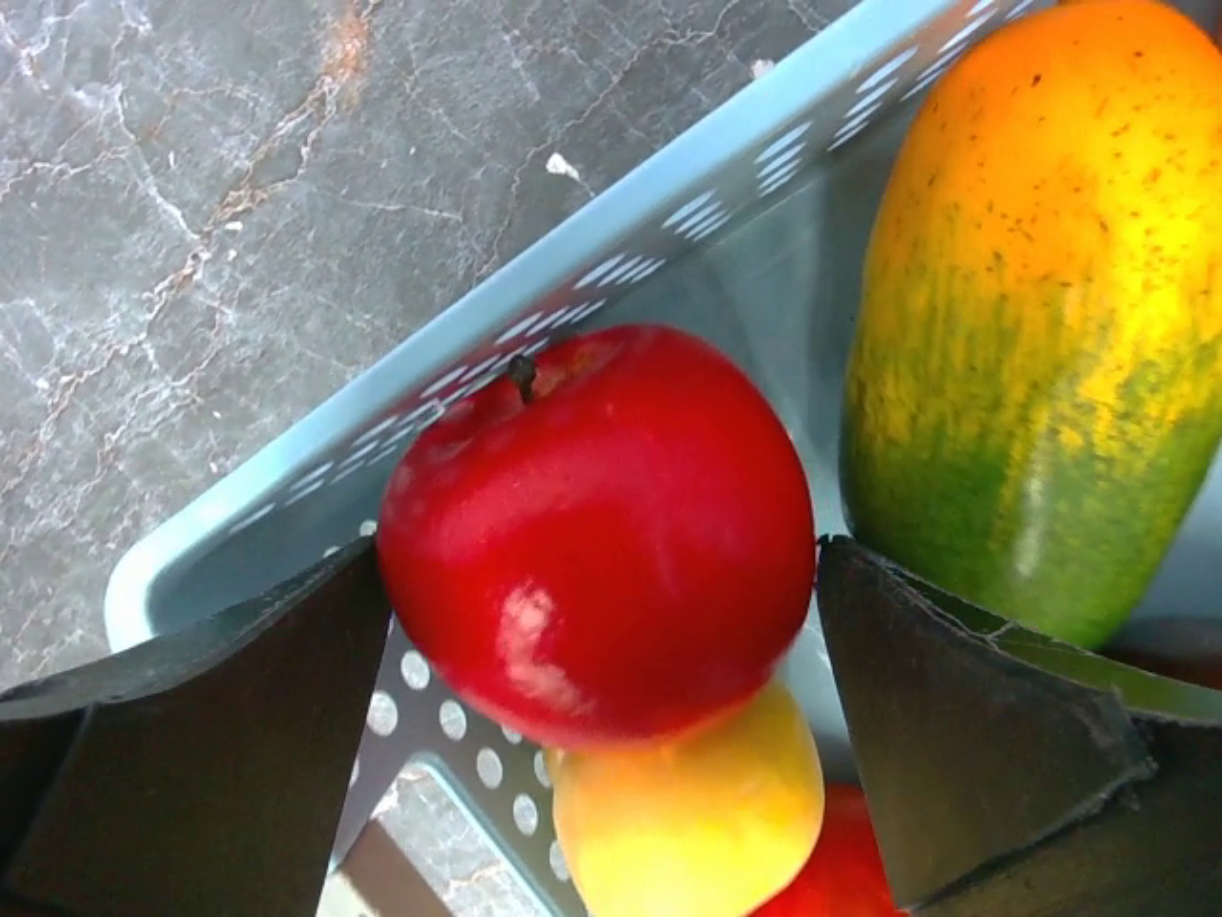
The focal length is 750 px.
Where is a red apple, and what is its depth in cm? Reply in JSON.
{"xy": [596, 533], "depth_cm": 11.2}
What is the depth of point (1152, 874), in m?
0.061
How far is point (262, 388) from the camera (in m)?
0.198
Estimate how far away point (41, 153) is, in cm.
19.0
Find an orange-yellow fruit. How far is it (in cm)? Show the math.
Location: (697, 822)
Edges: (566, 858), (821, 779)
Size in pixels = sqrt((821 - 566)^2 + (858 - 779)^2) = 267 px
Physical size: about 5.5 cm
Distance = focal length * physical size / size in pixels = 750 * 5.5 / 267 = 15.4 cm
